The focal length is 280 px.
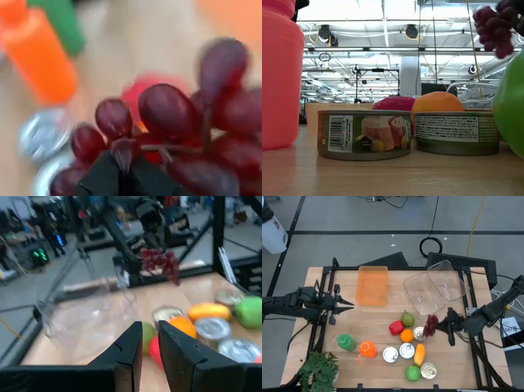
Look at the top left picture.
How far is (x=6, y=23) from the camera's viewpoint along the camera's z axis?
0.358m

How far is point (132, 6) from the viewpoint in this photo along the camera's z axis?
0.620 metres

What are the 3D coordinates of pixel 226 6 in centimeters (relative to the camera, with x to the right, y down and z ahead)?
(16.2, -15.8, 52.5)

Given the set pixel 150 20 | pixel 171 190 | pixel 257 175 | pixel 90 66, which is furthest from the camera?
pixel 150 20

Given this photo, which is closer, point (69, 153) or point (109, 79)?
point (69, 153)

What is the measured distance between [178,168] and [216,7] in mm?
473

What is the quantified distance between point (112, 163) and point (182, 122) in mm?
50

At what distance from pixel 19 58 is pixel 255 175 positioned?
342 mm

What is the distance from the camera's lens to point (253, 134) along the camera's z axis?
139 millimetres

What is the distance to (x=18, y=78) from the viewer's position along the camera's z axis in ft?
1.793

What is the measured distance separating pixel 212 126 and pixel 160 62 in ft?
1.095

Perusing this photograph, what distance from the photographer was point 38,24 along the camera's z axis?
0.375 metres

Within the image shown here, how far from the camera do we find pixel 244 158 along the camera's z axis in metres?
0.127

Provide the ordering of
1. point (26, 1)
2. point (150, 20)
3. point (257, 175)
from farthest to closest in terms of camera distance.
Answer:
point (150, 20) → point (26, 1) → point (257, 175)

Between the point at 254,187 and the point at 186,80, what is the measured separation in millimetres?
307

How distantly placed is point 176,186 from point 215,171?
0.045 m

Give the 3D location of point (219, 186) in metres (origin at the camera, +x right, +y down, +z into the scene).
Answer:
(0.033, 0.033, 0.110)

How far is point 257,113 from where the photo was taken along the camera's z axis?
0.136m

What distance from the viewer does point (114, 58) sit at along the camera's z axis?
1.667ft

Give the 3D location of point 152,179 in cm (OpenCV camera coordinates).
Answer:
(0.6, 2.3, 7.9)

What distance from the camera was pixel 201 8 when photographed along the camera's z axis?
0.544 m

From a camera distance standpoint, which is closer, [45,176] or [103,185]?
[103,185]

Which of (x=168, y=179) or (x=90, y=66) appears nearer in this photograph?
(x=168, y=179)
